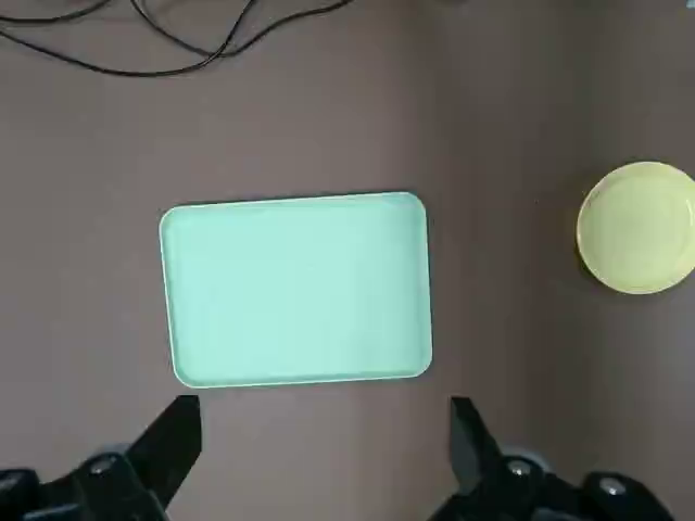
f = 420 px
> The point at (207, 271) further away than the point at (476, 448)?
yes
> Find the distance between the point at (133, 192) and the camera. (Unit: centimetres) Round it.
61
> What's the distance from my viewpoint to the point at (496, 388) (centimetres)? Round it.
63
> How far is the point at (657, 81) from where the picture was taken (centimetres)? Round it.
58
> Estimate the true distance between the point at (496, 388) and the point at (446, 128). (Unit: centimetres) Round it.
39
